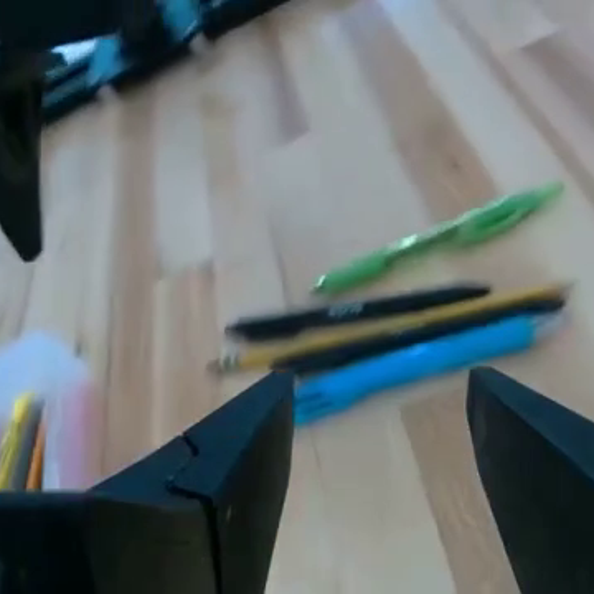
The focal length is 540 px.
Q: In which direction, leftward or rightward from the camera, would a sideways sweep of the blue pen @ 451,353 bring it into contact with the pencil @ 256,357?
A: Leftward.
Q: Which horizontal direction in the camera image points from the blue pen @ 451,353 toward the pencil @ 256,357: left or right?
A: Left.
